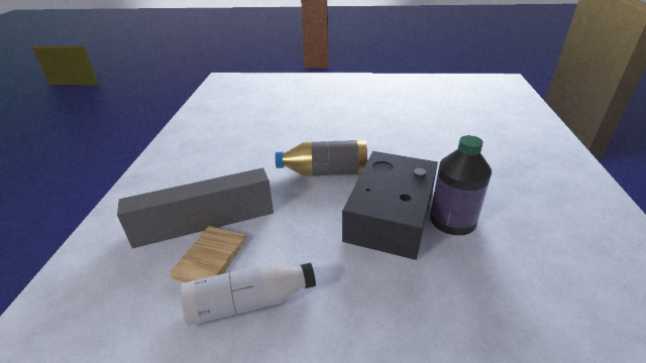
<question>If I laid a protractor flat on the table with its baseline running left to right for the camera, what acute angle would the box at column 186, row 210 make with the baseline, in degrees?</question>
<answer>20</answer>
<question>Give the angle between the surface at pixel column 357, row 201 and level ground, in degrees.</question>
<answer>0</answer>
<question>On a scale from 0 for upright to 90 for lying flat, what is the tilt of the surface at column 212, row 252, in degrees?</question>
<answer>90</answer>
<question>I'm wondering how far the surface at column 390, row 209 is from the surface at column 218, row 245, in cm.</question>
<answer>25</answer>
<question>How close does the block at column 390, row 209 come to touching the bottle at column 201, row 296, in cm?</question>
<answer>8</answer>
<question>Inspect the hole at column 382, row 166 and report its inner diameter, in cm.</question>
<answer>3</answer>
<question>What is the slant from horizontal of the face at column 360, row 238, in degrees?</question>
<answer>90</answer>
